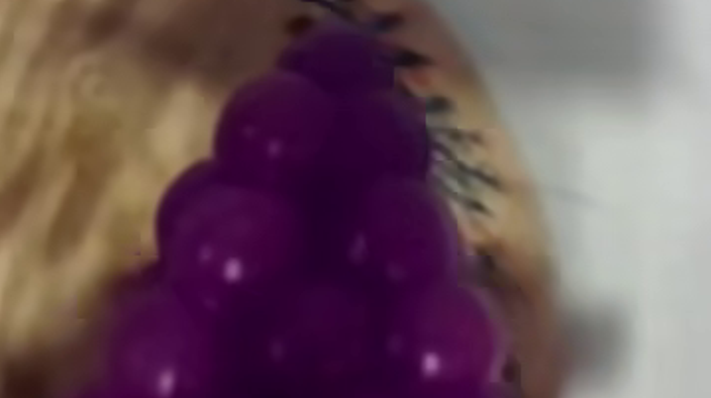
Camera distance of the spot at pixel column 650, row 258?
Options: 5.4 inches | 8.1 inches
8.1 inches
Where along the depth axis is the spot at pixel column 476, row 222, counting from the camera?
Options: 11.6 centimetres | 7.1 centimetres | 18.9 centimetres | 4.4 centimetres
18.9 centimetres
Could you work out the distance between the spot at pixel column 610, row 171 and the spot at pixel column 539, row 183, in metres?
0.022 metres
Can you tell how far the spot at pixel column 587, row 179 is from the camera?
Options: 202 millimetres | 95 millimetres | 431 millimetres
202 millimetres
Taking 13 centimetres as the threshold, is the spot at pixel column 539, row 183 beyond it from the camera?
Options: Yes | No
Yes
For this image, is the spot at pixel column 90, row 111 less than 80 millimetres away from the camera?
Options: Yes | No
No
